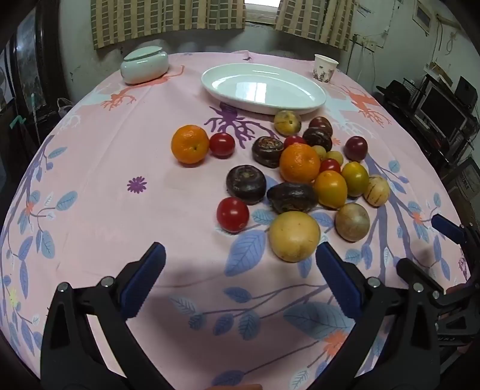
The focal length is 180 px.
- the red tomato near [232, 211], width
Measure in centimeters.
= 2.9
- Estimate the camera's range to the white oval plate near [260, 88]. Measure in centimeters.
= 35.2
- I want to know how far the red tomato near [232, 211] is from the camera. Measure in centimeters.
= 15.6
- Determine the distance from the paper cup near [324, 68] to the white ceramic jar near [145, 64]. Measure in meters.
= 0.472
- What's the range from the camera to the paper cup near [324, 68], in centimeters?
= 39.2
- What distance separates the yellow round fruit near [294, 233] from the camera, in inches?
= 5.5
